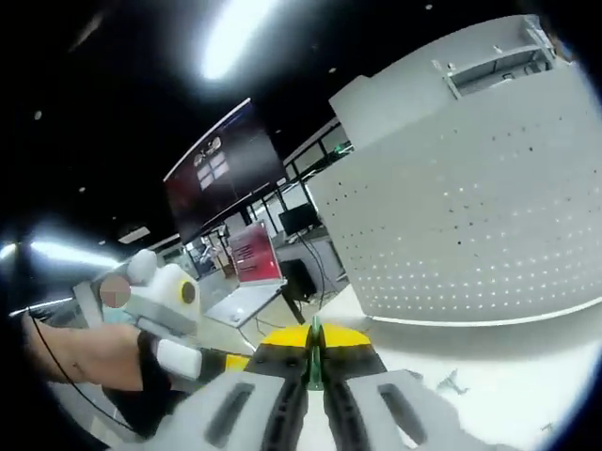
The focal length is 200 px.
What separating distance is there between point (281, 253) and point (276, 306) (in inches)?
31.95

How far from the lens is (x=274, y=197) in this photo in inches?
216.98

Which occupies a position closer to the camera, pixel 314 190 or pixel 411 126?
pixel 411 126

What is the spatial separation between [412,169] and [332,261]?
2.349m

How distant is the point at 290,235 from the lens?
2978mm

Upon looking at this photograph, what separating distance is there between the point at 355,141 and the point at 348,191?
275.7 centimetres

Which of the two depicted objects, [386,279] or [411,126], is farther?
[386,279]

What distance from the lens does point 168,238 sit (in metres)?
4.323

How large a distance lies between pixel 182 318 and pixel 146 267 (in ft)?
0.193

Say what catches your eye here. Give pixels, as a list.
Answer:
- thin green hook assembly [316,351]

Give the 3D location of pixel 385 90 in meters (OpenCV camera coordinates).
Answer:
(1.001, -1.949, 2.130)

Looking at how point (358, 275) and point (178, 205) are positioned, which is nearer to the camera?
point (358, 275)

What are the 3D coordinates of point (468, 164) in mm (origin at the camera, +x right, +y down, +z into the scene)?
(207, -87, 194)

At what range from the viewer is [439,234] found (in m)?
0.264

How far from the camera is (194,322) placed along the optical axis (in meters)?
0.157

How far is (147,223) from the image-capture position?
415.9cm

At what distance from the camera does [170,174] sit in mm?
732

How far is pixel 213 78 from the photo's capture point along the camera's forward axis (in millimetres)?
1490
